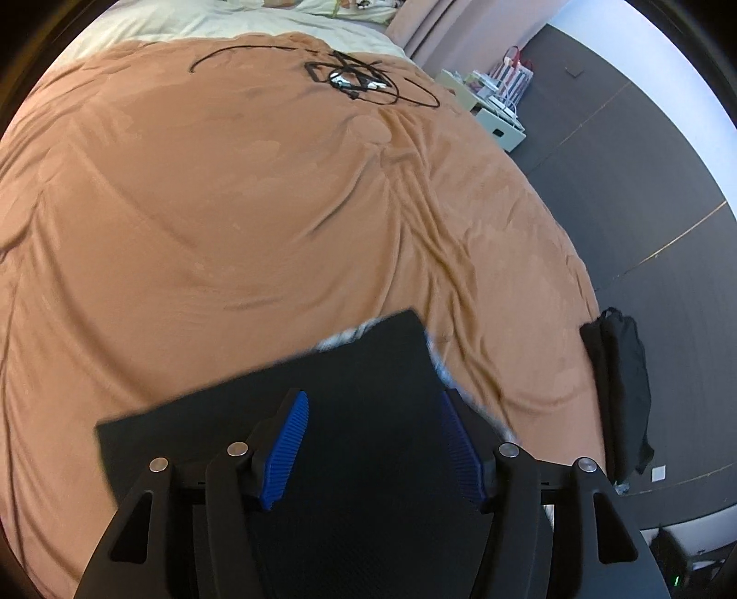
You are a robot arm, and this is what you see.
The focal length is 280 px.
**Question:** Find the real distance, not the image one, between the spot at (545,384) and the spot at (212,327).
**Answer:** approx. 31.6 centimeters

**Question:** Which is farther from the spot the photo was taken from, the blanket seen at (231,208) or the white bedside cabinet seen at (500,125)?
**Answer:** the white bedside cabinet

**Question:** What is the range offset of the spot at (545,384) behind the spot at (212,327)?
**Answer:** approx. 11.0 centimeters

